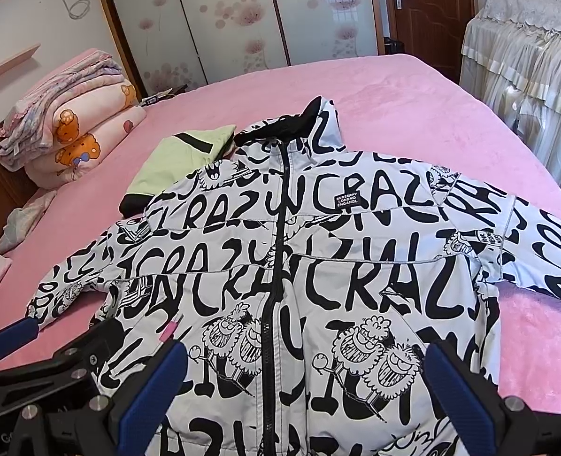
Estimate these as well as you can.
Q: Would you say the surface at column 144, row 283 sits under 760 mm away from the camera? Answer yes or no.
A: yes
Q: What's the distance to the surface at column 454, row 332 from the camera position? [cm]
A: 25.9 cm
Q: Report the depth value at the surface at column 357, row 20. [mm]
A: 1650 mm
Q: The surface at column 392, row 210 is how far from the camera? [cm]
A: 42.2 cm
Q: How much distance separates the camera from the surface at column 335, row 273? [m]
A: 0.368 m
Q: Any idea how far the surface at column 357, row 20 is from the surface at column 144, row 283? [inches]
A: 85.2 in
